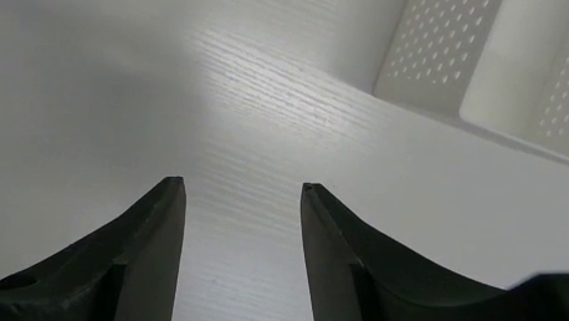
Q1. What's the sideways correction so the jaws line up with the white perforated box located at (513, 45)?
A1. 7.4 inches right.

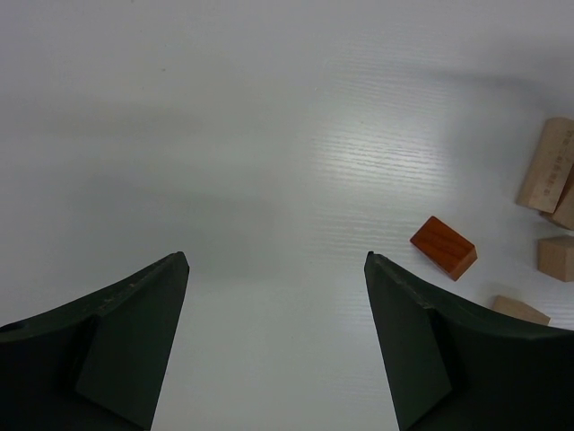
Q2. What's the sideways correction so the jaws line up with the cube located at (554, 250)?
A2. 9.0 inches right.

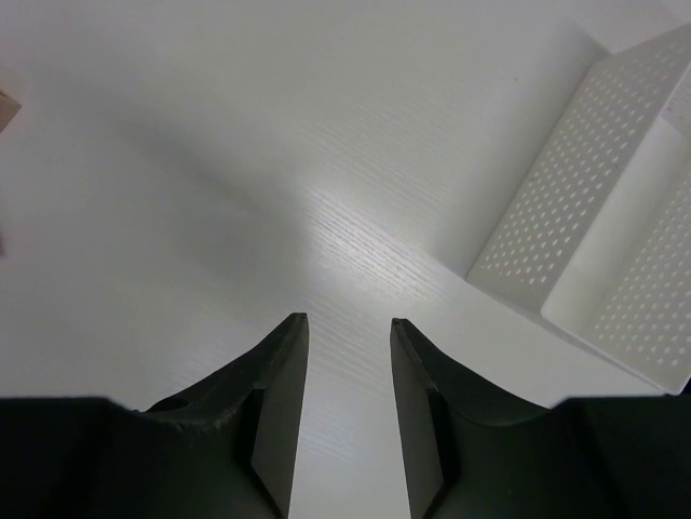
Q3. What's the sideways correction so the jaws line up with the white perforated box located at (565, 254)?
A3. 5.0 inches right.

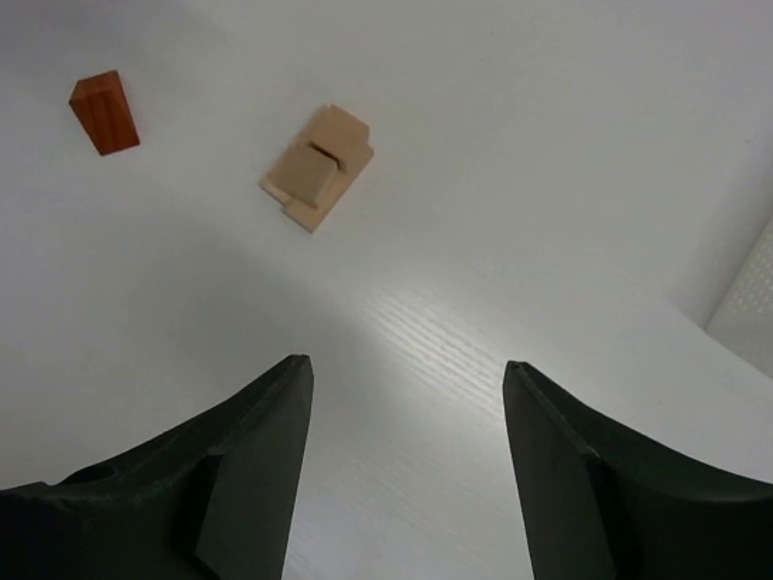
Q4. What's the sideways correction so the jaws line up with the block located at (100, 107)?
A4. 8.2 inches left.

